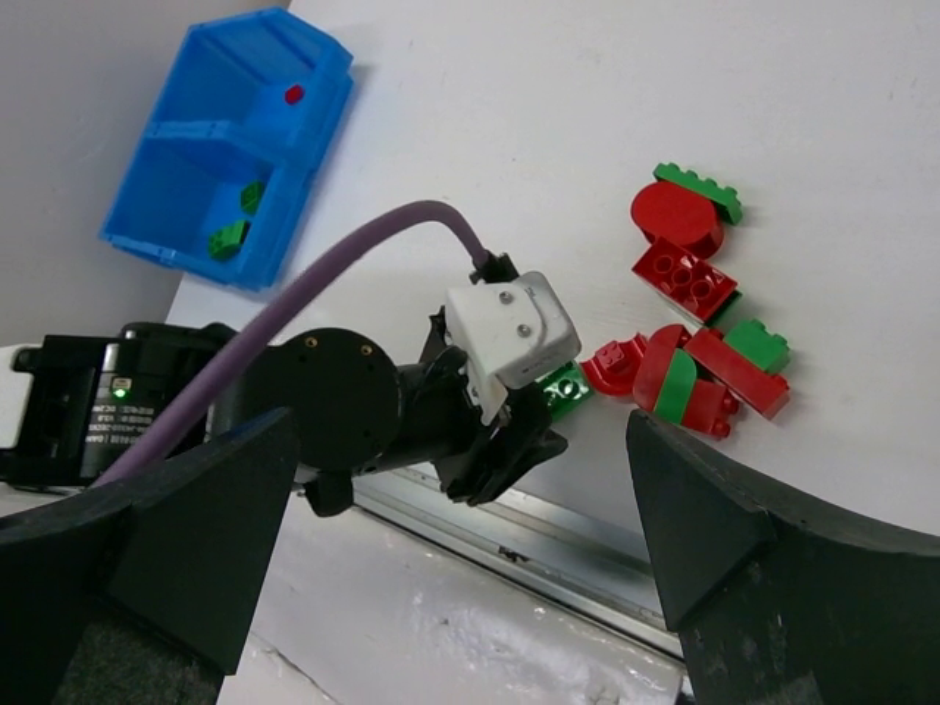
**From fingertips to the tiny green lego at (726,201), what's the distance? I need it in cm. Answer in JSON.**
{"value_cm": 31.0}

